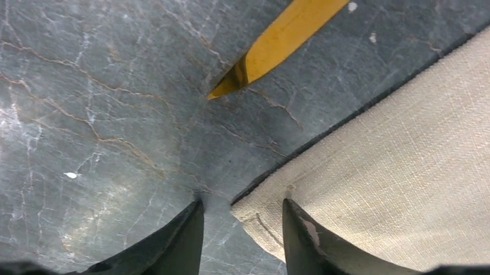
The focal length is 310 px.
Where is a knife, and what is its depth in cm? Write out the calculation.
Position in the image: (305, 15)
Opposite edges: (262, 32), (286, 58)
Size in pixels = √((286 - 262)² + (58 - 32)²) = 35 px
Physical size ≈ 1.2 cm
Depth = focal length · physical size / size in pixels = 310 · 1.2 / 35 = 10.6 cm
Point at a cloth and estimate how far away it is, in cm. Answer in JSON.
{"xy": [415, 182], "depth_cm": 14.5}
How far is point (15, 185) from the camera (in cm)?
14.0
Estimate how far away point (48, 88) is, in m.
0.11
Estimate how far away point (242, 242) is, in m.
0.17
